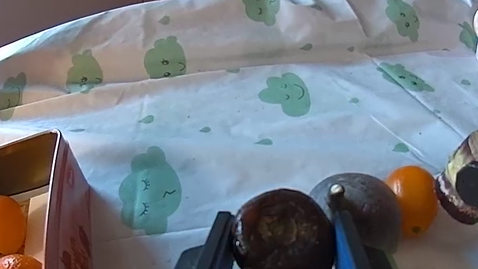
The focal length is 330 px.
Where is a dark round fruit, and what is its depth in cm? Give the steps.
Position in the image: (284, 246)
Opposite edges: (232, 239), (334, 239)
Size in pixels = 334 - 232 = 102 px
True size ≈ 3.3 cm
Depth = focal length * true size / size in pixels = 330 * 3.3 / 102 = 10.7 cm
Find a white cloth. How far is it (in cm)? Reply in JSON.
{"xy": [278, 92], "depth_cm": 29.1}
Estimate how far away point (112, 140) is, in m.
0.231
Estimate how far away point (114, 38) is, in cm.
30.5
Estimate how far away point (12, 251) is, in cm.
13.9
